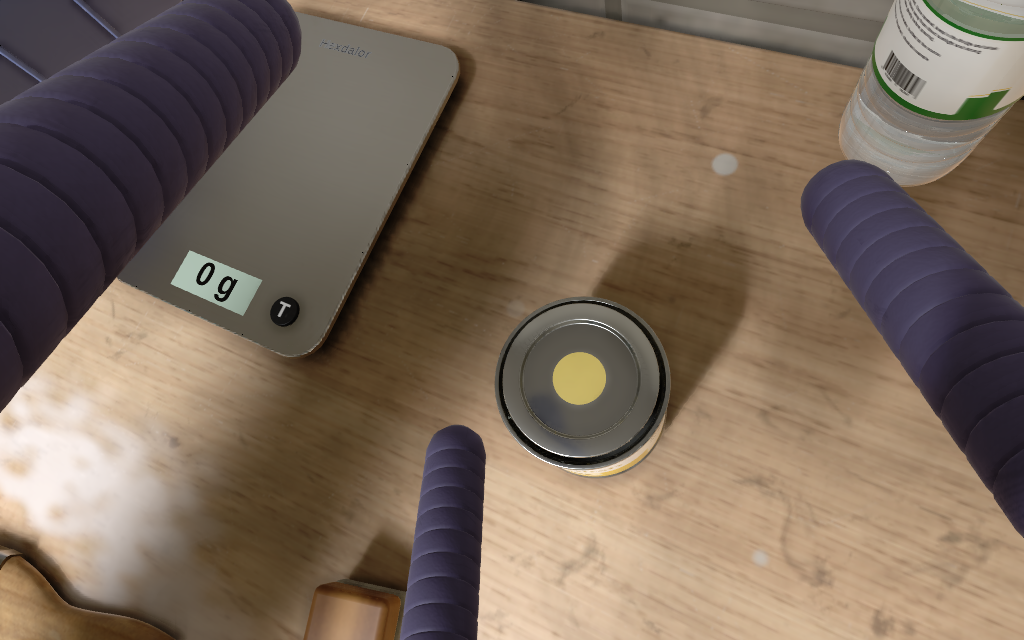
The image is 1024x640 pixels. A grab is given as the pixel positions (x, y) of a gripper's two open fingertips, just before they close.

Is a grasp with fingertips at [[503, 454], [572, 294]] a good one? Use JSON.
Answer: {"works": true}

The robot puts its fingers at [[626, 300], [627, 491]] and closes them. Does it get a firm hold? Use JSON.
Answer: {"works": true}

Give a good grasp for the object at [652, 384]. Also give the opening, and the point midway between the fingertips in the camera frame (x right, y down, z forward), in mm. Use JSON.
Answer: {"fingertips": [[500, 436], [673, 344]], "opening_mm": 90, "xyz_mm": [34, 33, 282]}

